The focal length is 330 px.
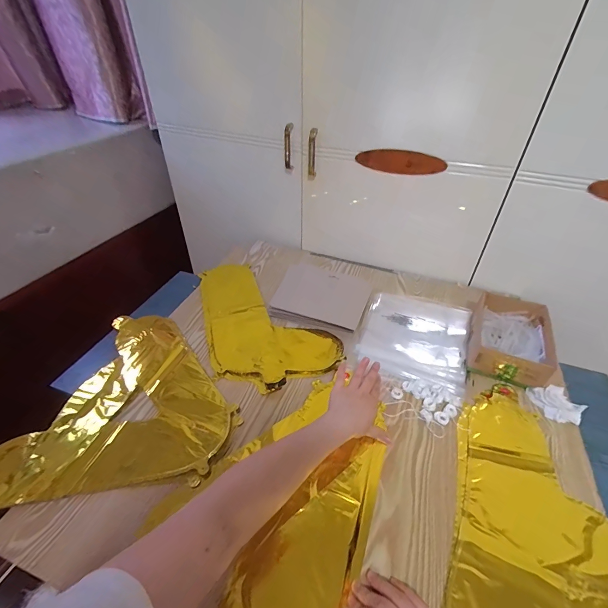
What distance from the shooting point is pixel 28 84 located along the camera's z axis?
139.4cm

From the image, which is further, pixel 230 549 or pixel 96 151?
pixel 96 151

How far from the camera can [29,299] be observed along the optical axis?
0.899 meters

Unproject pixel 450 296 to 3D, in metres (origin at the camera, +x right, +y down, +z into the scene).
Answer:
(0.364, -0.020, 0.822)

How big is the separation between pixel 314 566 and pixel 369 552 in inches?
2.79

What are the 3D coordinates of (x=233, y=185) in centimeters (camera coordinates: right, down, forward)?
(-27.3, -46.2, 128.8)

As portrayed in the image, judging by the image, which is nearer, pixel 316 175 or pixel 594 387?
pixel 594 387

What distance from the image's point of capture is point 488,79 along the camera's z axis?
60.2 cm

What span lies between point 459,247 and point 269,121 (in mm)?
879

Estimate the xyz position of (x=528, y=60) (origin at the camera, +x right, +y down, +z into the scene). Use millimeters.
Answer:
(390, -424, 575)

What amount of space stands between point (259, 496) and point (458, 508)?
29.2 cm

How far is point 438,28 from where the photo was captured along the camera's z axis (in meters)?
0.591

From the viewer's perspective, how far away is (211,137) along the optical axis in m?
1.144

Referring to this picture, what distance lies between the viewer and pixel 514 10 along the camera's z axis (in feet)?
1.772

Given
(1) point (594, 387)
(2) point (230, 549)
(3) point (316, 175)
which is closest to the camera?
(2) point (230, 549)

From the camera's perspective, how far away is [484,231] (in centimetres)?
77.4

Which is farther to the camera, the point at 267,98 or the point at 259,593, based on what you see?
the point at 267,98

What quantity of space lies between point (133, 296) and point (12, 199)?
1.398 feet

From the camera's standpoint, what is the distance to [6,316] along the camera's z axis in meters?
0.860

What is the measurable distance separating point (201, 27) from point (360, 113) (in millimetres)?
769

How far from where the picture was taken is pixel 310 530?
1.425 ft

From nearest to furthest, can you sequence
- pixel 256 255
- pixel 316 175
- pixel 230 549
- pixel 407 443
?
pixel 230 549 → pixel 407 443 → pixel 316 175 → pixel 256 255

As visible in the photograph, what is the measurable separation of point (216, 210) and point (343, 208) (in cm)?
60.4
